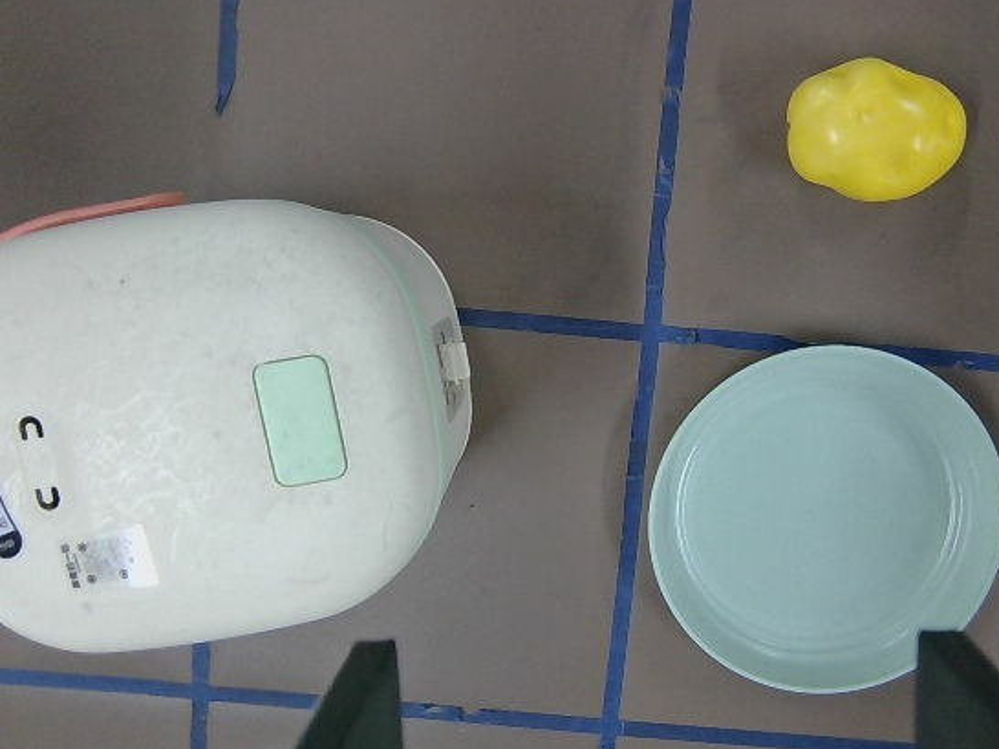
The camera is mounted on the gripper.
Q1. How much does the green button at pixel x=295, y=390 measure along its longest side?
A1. Roughly 44 millimeters.

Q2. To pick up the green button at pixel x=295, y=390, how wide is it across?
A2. Roughly 25 millimeters.

